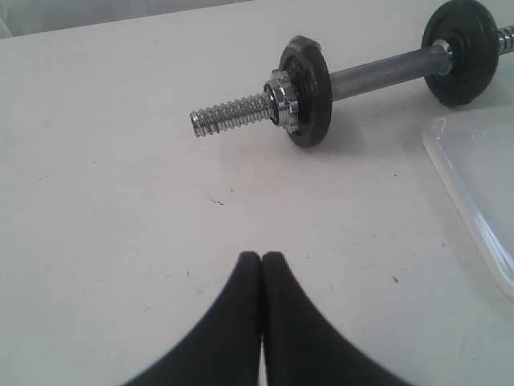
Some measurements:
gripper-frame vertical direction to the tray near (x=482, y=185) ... down
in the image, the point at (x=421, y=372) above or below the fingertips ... below
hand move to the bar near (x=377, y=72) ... right 10.5 cm, then up 3.4 cm, then forward 25.7 cm
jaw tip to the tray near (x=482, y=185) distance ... 25.2 cm
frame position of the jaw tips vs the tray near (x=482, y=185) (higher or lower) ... lower
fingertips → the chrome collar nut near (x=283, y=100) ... 22.8 cm
